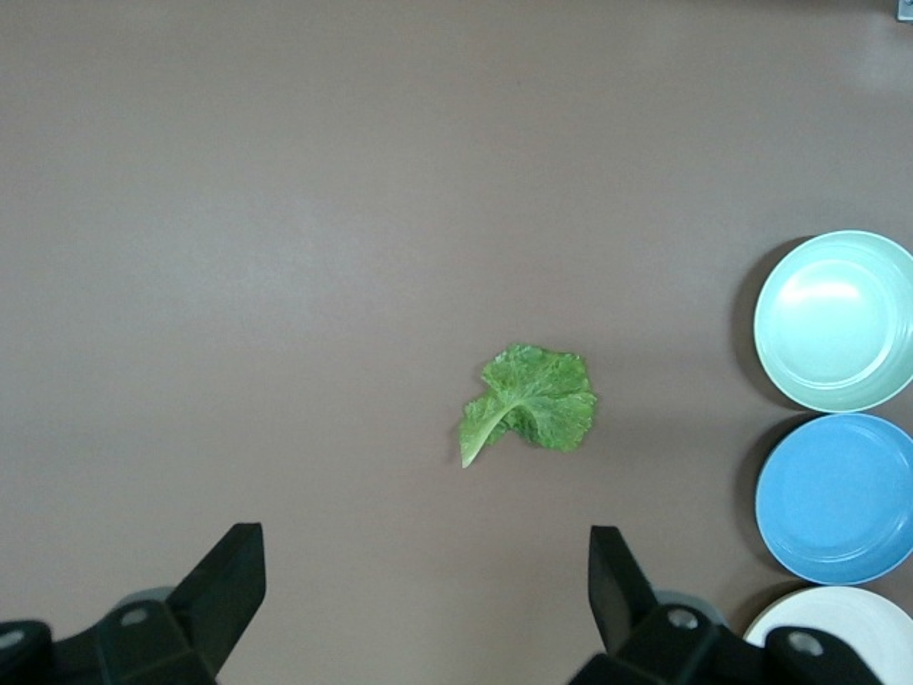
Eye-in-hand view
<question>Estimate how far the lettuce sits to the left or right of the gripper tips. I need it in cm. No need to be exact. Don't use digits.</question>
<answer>Right ten centimetres.</answer>
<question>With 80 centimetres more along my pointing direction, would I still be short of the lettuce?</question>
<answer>No.</answer>
